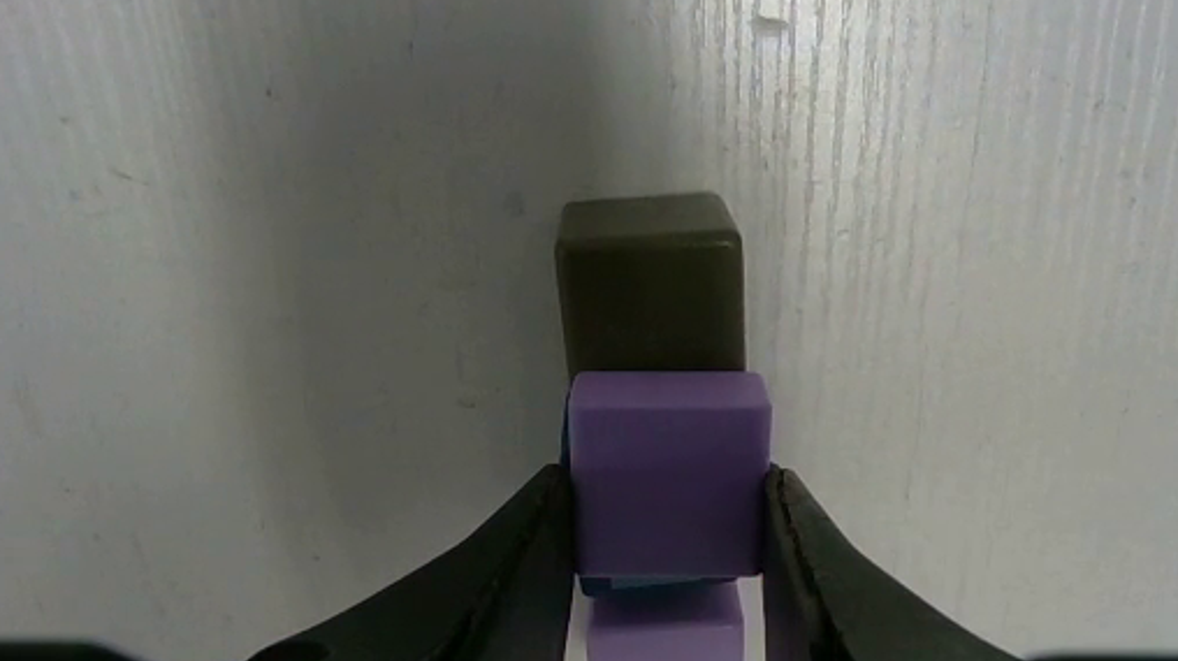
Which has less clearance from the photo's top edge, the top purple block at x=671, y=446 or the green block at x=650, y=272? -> the green block
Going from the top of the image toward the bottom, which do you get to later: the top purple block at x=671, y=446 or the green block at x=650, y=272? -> the top purple block
